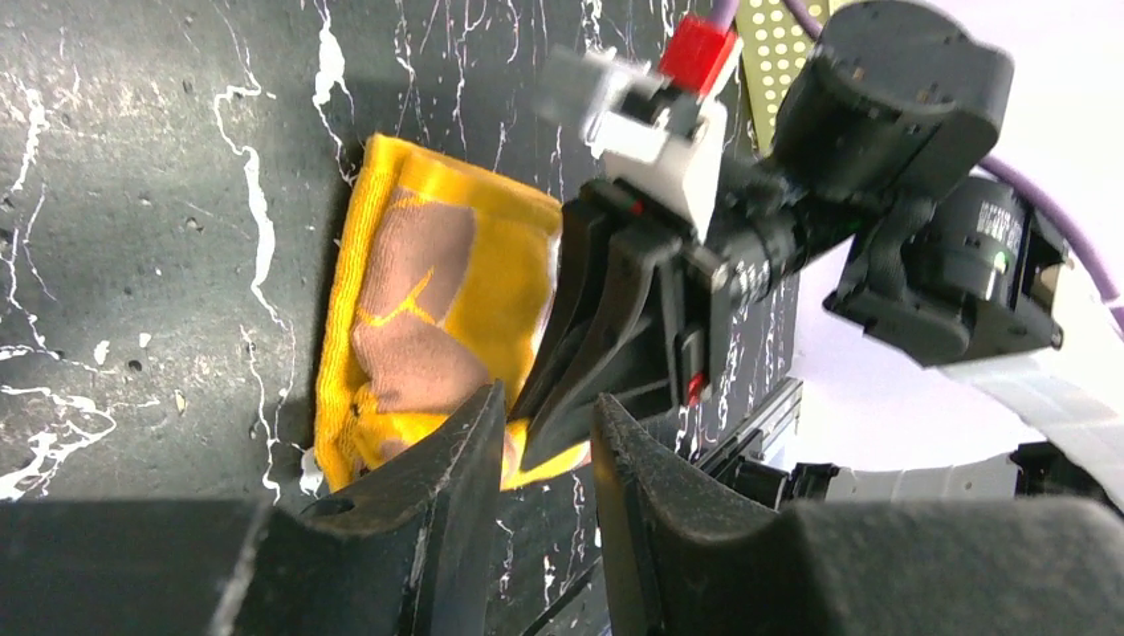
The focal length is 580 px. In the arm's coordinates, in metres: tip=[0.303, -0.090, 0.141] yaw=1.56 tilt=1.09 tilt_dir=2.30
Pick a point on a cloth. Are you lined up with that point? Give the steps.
Cloth: at (439, 304)
Spot straight below the gripper: (285, 328)
Gap right in the picture ~ 0.066 m
Gap up in the picture ~ 0.001 m
Picture right, in the arm's axes = (cos(yaw), sin(yaw)) = (cos(1.56), sin(1.56)) = (0.011, 1.000)
Picture up, in the arm's axes = (-sin(yaw), cos(yaw)) = (-1.000, 0.011)
Move = gap right * picture right + gap up * picture up = 0.066 * (0.011, 1.000) + 0.001 * (-1.000, 0.011) = (0.000, 0.066) m
Target = tip + move = (0.303, -0.090) + (0.000, 0.066) = (0.303, -0.024) m
Length of the move = sqrt(0.000**2 + 0.066**2) = 0.066 m
Lined up (within 0.02 m)? 0.066 >= 0.02, so no
